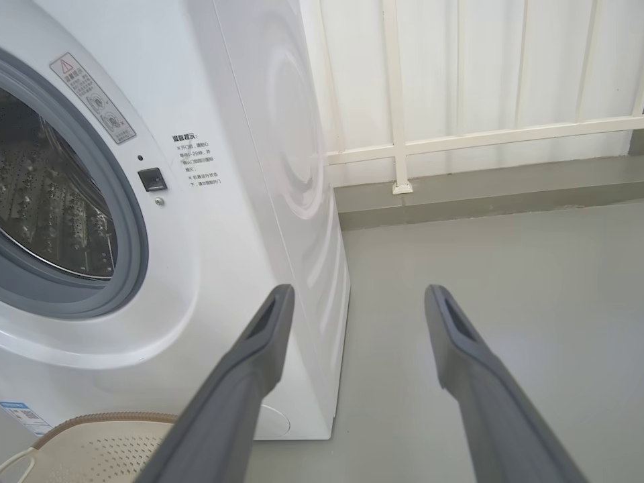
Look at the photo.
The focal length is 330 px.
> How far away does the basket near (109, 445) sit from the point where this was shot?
49.6 centimeters
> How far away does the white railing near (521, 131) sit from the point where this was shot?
91.0 centimeters
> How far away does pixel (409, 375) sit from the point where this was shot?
56.9 centimeters
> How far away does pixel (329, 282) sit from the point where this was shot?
56.5 centimeters
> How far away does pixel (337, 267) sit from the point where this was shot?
65.6 centimeters
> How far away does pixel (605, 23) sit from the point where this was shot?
76.5 centimeters
